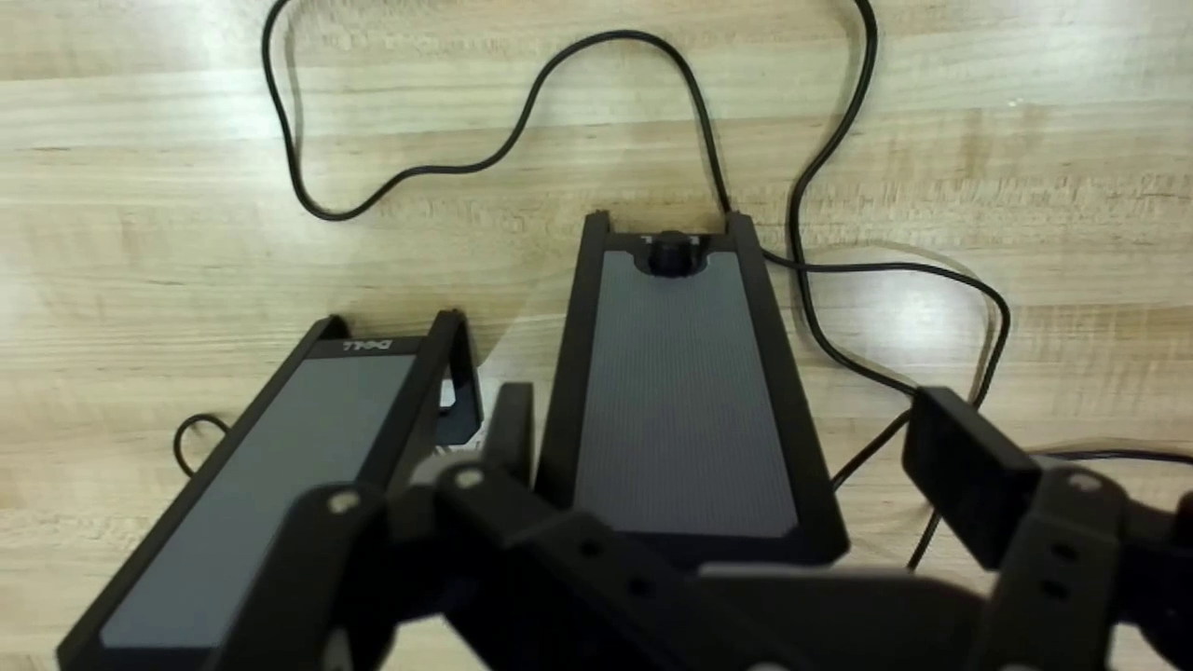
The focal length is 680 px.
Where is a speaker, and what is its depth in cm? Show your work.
Location: (680, 390)
Endpoints: (553, 389), (803, 391)
Span in the image = sqrt((803 - 553)^2 + (391 - 389)^2) = 250 px
Physical span: about 6.3 cm
Distance = focal length * physical span / span in the image = 680 * 6.3 / 250 = 17.1 cm
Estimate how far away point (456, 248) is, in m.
0.292
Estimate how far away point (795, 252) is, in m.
0.280
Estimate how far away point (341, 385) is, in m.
0.254
